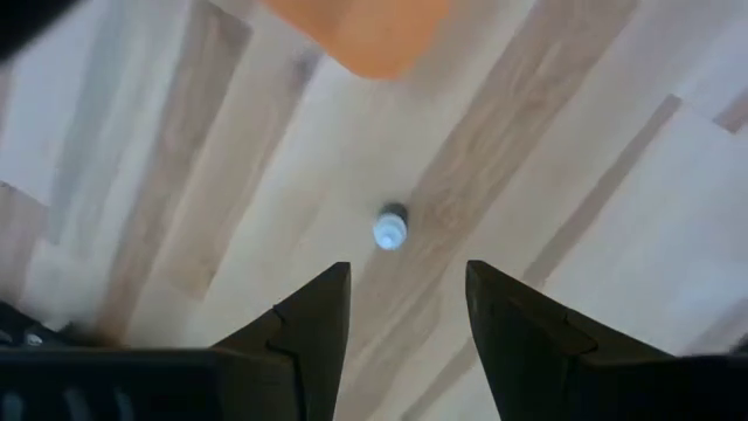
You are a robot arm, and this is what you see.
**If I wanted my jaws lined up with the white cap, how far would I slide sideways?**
0.3 centimetres left

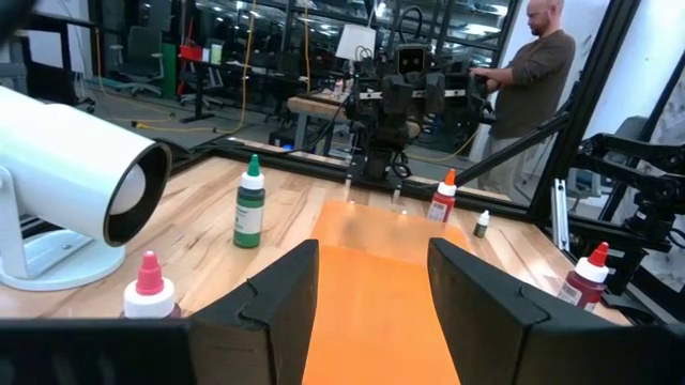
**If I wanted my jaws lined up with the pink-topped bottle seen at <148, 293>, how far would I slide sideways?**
12.8 centimetres left

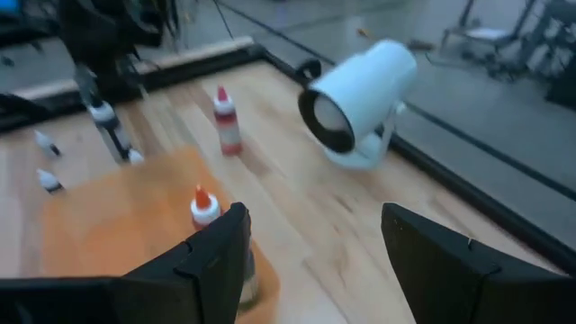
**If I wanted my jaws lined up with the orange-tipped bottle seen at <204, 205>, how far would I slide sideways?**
9.0 centimetres left

